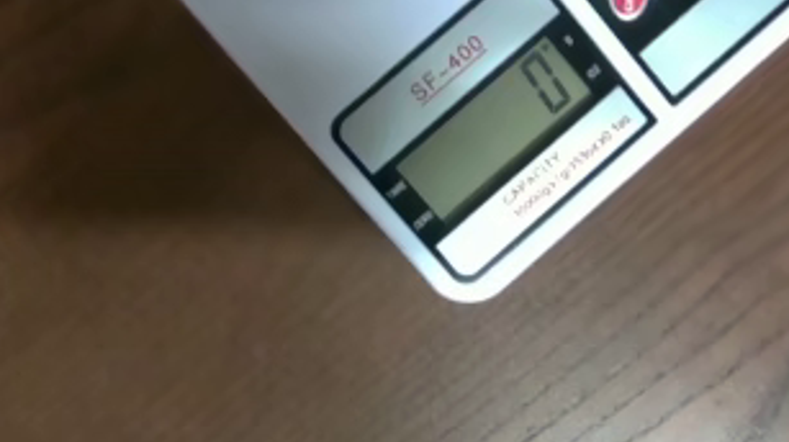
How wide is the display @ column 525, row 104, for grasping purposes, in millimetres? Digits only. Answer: 19
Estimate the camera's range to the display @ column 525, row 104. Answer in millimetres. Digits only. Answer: 217
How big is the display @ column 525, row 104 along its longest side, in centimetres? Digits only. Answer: 5.1
